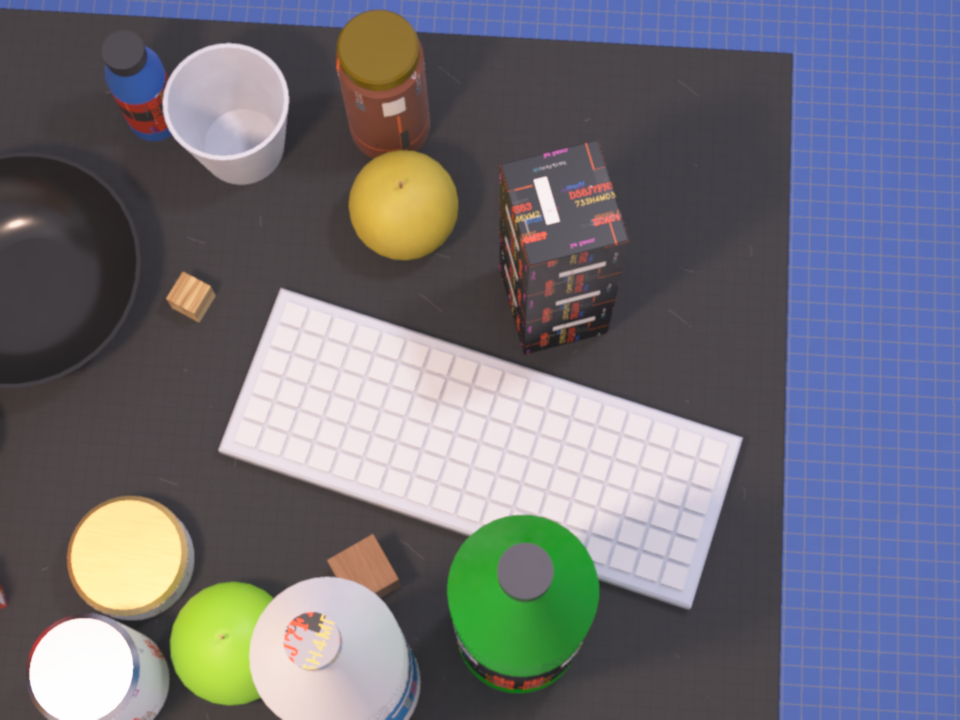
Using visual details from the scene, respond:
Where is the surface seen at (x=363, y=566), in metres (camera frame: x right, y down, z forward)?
(-0.081, 0.144, 1.177)

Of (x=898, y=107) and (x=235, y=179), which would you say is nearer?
(x=235, y=179)

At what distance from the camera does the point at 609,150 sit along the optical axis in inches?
50.96

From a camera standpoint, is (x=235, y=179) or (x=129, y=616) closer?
(x=129, y=616)

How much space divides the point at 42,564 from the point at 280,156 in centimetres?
35.1

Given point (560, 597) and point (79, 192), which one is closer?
point (560, 597)

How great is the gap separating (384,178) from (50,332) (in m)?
0.278

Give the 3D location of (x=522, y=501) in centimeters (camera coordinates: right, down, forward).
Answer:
(3.0, 10.1, 120.7)

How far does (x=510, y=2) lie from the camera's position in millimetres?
2361

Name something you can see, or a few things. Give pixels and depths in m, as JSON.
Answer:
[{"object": "can", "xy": [130, 558], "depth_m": 1.181}]

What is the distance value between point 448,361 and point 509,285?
7.2cm

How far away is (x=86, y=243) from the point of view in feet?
4.173

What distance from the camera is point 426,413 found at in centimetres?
122.5

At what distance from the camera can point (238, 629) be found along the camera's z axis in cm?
112.7

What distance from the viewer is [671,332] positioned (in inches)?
49.46

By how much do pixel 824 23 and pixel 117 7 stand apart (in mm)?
990

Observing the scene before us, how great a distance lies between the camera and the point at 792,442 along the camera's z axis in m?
2.195

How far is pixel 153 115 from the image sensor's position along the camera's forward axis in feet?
4.121
